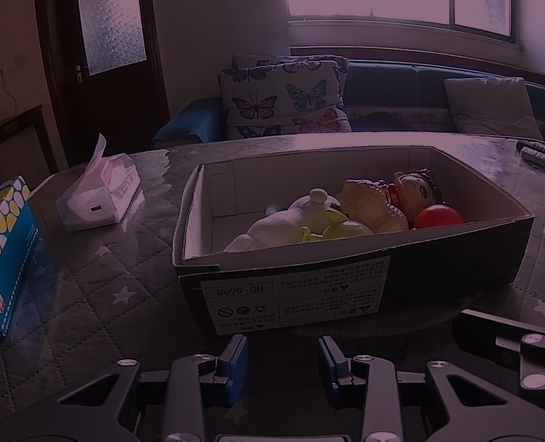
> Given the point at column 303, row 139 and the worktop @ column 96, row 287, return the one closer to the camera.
worktop @ column 96, row 287
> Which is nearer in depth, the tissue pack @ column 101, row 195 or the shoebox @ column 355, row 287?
shoebox
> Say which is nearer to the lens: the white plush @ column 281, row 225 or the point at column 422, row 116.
white plush @ column 281, row 225
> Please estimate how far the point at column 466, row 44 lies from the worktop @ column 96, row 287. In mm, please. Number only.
2992
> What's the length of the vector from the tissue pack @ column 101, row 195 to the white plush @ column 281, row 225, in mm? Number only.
255
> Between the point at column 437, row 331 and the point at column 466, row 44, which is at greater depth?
point at column 466, row 44
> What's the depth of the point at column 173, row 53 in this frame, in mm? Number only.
1858
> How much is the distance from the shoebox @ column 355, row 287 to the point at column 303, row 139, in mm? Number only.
455
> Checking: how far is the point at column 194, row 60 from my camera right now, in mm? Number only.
1883
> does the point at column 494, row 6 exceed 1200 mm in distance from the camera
yep
